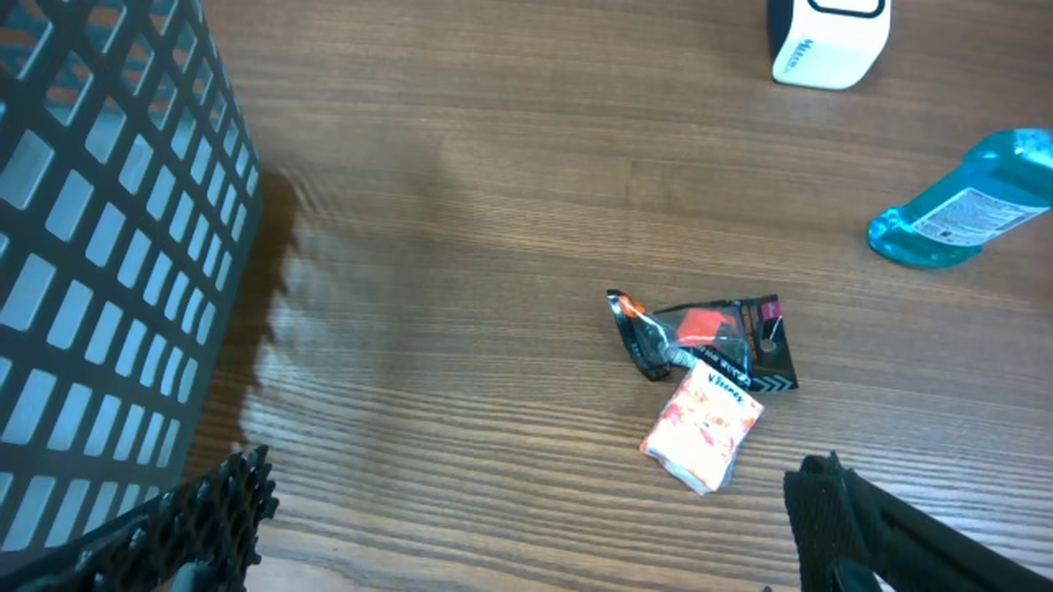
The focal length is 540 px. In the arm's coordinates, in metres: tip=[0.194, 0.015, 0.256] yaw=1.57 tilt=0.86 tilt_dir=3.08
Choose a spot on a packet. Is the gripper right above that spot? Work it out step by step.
Packet: pixel (726, 334)
Where the gripper would land: (496, 514)
Gap right in the picture ~ 0.161 m
Gap up in the picture ~ 0.121 m
Picture right, in the arm's axes = (cos(yaw), sin(yaw)) = (cos(1.57), sin(1.57)) = (0.001, 1.000)
Picture up, in the arm's axes = (-sin(yaw), cos(yaw)) = (-1.000, 0.001)
Move = gap right * picture right + gap up * picture up = 0.161 * (0.001, 1.000) + 0.121 * (-1.000, 0.001) = (-0.121, 0.161) m
Goal = tip + move = (0.194, 0.015) + (-0.121, 0.161) = (0.073, 0.176) m
Distance to move = sqrt((-0.121)**2 + 0.161**2) = 0.201 m
Lined up (within 0.02 m)? 0.201 >= 0.02, so no
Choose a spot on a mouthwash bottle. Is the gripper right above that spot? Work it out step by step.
Mouthwash bottle: pixel (930, 232)
Where the gripper would land: (496, 514)
Gap right in the picture ~ 0.326 m
Gap up in the picture ~ 0.202 m
Picture right, in the arm's axes = (cos(yaw), sin(yaw)) = (cos(1.57), sin(1.57)) = (0.001, 1.000)
Picture up, in the arm's axes = (-sin(yaw), cos(yaw)) = (-1.000, 0.001)
Move = gap right * picture right + gap up * picture up = 0.326 * (0.001, 1.000) + 0.202 * (-1.000, 0.001) = (-0.202, 0.326) m
Goal = tip + move = (0.194, 0.015) + (-0.202, 0.326) = (-0.008, 0.341) m
Distance to move = sqrt((-0.202)**2 + 0.326**2) = 0.384 m
Lined up (within 0.02 m)? 0.384 >= 0.02, so no
